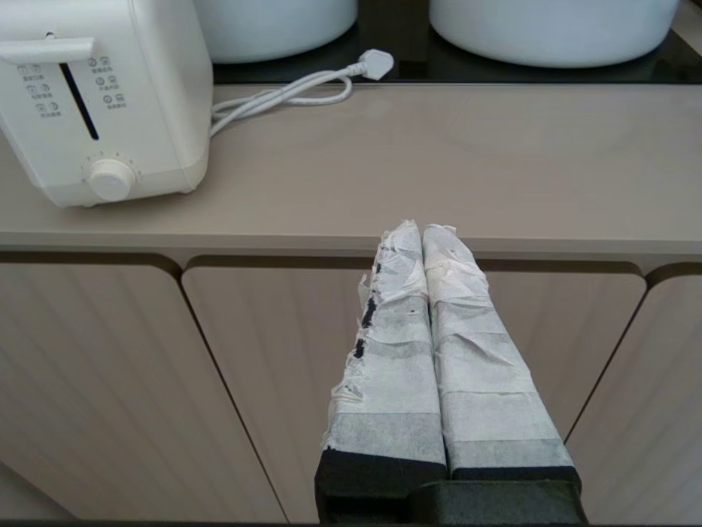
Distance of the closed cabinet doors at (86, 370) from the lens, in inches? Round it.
22

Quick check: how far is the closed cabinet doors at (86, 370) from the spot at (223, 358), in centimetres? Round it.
17

